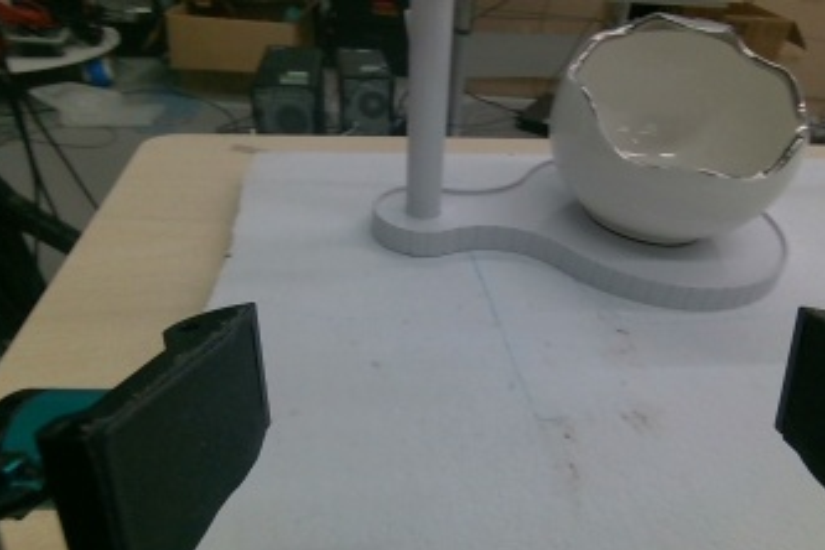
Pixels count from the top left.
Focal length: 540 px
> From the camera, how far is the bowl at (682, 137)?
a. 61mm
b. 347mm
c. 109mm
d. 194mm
b
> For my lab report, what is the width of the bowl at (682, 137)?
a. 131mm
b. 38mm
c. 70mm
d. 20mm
a
